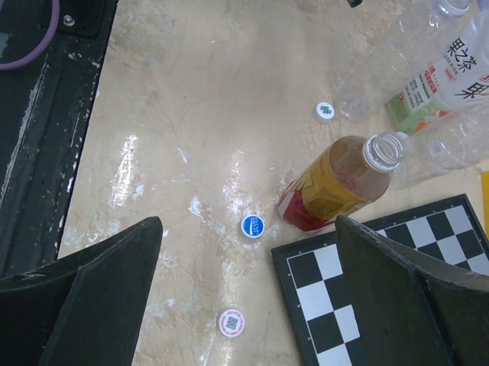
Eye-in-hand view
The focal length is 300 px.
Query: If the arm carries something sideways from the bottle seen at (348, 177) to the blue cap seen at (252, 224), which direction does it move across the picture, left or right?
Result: left
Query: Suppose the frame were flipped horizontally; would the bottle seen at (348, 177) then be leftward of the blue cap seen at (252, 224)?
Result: yes
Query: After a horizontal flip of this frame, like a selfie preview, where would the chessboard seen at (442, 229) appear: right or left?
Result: left
